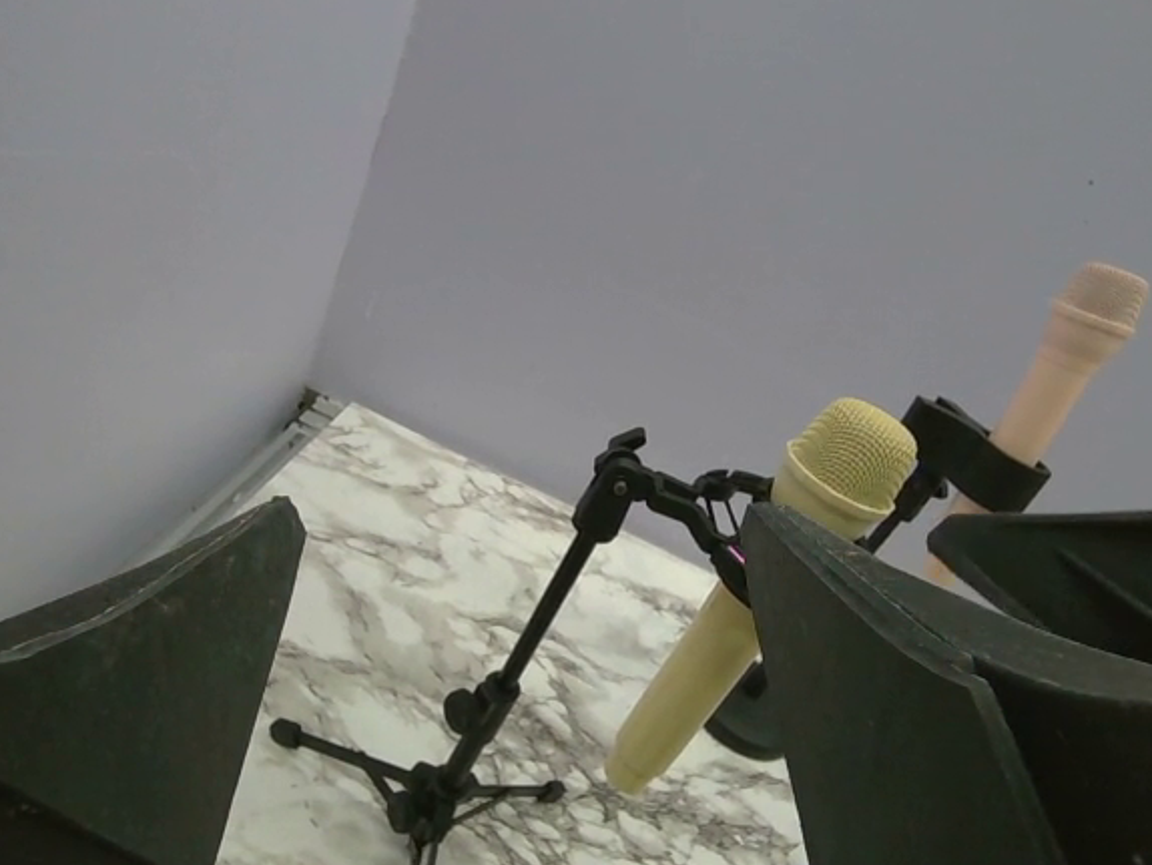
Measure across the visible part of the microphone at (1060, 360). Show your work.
Physical size ~ 12.9 cm
Endpoints: (997, 447), (1127, 271)
Size in pixels = sqrt((1127 - 997)**2 + (447 - 271)**2) = 219 px
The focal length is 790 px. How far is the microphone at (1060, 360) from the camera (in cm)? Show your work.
Depth = focal length * physical size / size in pixels = 790 * 12.9 / 219 = 46.5 cm
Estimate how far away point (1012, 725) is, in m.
0.063
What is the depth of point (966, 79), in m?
0.618
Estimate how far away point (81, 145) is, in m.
0.363
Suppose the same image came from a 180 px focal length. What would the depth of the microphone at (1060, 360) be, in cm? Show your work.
Depth = focal length * physical size / size in pixels = 180 * 12.9 / 219 = 10.6 cm
